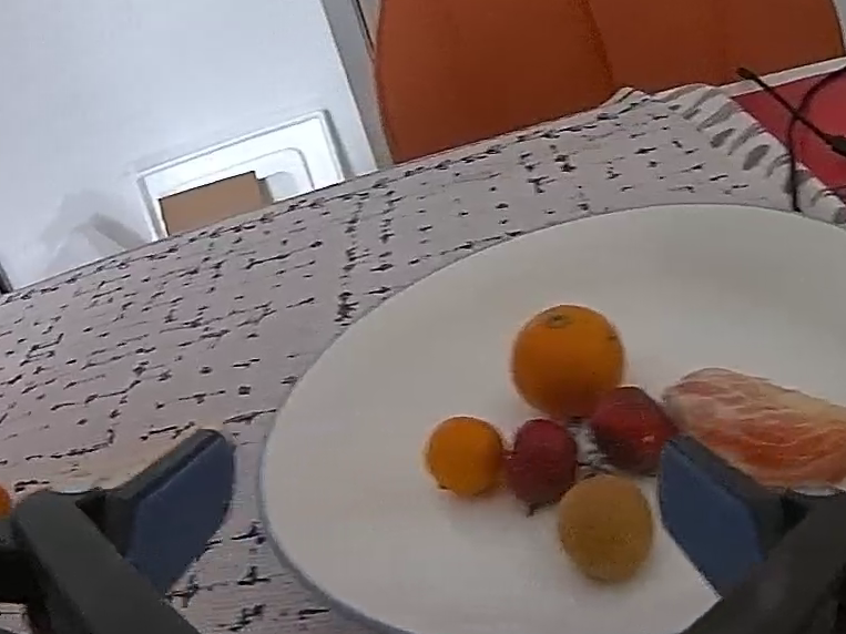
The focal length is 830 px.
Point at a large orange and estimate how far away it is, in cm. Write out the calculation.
Pixel: (569, 358)
Edges: (526, 399), (607, 320)
Apparent span = sqrt((607 - 526)^2 + (399 - 320)^2) = 113 px
Actual span: about 3.6 cm
Depth = focal length * actual span / apparent span = 830 * 3.6 / 113 = 26.4 cm
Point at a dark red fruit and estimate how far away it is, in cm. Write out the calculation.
Pixel: (543, 453)
Edges: (513, 491), (570, 434)
Apparent span = sqrt((570 - 513)^2 + (491 - 434)^2) = 81 px
Actual span: about 2.3 cm
Depth = focal length * actual span / apparent span = 830 * 2.3 / 81 = 23.6 cm
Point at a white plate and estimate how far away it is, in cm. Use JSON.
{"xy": [803, 303], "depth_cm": 25.4}
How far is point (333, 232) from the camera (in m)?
0.494
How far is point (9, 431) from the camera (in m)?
0.370
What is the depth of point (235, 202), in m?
1.798
